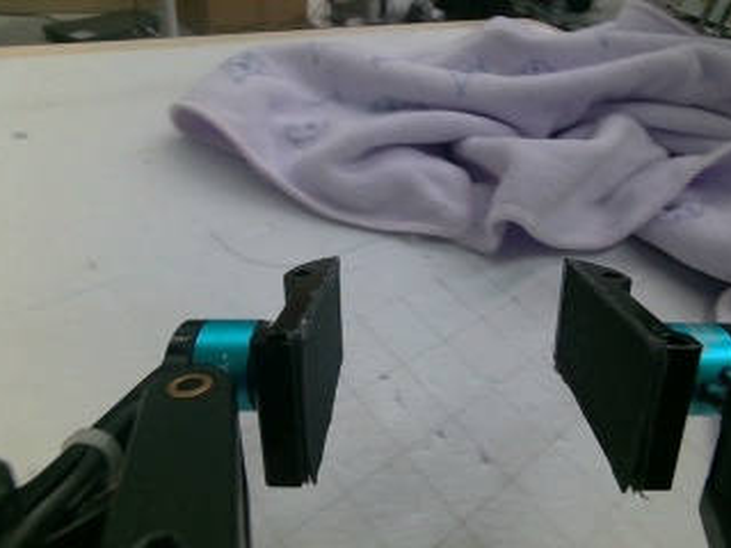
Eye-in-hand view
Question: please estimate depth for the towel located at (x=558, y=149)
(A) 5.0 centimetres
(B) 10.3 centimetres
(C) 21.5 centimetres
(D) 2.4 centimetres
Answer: (C) 21.5 centimetres

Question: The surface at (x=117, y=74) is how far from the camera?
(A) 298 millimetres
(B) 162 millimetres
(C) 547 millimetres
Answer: (A) 298 millimetres

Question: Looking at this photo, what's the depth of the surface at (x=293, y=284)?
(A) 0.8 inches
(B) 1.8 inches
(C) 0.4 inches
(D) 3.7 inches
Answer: (D) 3.7 inches

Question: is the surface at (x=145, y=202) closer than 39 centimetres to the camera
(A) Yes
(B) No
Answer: (A) Yes

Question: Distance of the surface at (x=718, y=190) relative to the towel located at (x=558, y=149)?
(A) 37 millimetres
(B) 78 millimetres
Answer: (B) 78 millimetres

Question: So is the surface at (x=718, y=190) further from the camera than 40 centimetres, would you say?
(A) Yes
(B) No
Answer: (B) No

